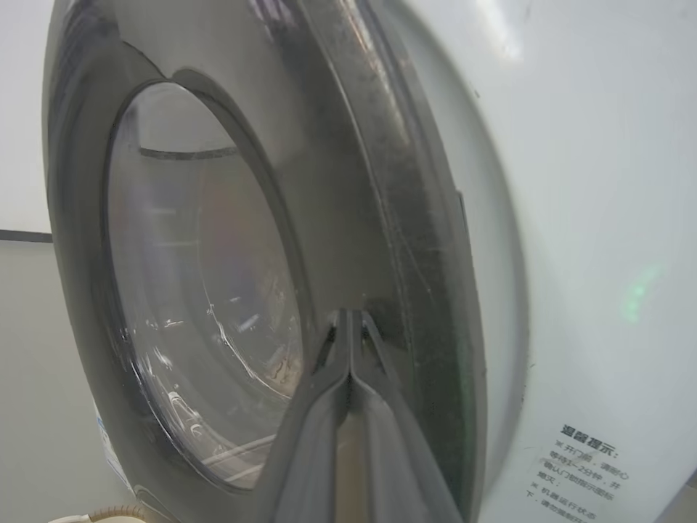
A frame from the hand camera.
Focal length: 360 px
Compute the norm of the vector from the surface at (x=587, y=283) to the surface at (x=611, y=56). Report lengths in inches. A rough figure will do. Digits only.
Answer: 3
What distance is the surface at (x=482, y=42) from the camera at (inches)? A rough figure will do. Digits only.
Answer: 5
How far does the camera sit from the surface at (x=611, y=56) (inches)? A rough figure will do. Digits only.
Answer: 4
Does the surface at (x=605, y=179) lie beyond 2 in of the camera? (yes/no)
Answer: yes
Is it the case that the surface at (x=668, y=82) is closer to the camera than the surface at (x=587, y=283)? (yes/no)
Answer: yes
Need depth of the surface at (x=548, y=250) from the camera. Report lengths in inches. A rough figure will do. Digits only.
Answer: 5
